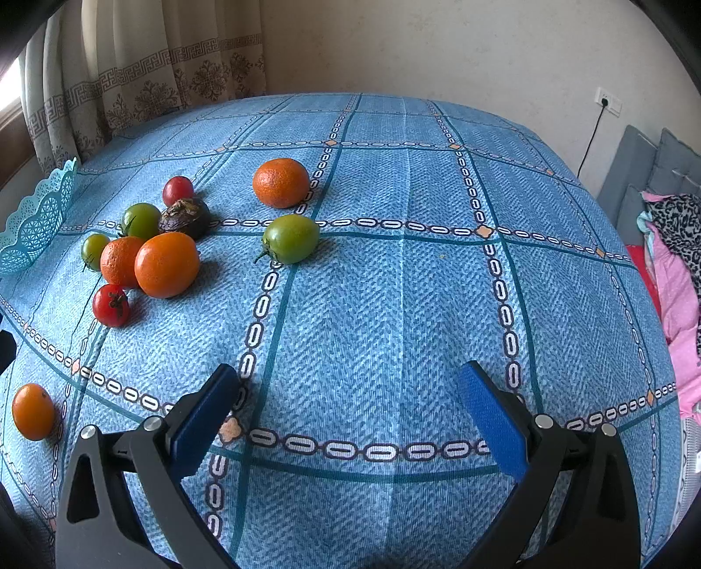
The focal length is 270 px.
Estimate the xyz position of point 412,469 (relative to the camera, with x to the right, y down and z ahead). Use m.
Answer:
(0.025, 0.071, 0.087)

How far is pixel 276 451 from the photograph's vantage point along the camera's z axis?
0.302ft

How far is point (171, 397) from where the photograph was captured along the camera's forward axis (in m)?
0.103

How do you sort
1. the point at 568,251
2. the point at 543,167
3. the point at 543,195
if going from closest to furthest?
the point at 568,251 < the point at 543,195 < the point at 543,167

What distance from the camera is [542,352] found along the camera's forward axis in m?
0.109

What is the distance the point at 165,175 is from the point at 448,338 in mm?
307

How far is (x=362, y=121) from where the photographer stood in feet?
0.934

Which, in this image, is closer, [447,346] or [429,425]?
[429,425]

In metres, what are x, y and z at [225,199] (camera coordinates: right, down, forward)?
(-0.099, -0.072, 0.193)

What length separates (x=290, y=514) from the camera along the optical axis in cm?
7.6

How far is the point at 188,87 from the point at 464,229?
820mm

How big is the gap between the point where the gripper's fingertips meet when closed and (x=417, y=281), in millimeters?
55

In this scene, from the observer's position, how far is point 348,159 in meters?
0.224

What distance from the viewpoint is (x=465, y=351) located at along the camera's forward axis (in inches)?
4.57

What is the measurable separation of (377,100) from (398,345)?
426 millimetres

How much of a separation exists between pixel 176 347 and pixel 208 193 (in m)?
0.142

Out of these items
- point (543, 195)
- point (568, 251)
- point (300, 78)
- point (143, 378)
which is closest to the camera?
point (143, 378)

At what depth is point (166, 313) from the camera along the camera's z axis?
0.132 metres

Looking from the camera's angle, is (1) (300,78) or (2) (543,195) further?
(1) (300,78)

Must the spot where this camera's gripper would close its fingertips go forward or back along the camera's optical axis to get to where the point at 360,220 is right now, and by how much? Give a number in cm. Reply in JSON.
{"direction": "forward", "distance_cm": 3.9}

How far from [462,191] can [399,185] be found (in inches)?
2.05

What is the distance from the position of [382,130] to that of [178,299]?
0.265m

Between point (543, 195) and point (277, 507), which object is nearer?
point (277, 507)

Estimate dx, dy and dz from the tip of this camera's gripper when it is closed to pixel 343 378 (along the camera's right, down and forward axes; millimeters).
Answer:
(-3, 2, -17)

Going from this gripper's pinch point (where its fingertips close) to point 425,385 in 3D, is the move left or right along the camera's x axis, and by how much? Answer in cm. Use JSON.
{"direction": "right", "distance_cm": 3.2}

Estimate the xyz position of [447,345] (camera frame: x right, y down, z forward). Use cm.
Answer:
(4.7, 2.7, 11.8)

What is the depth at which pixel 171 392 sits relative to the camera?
10.4 centimetres
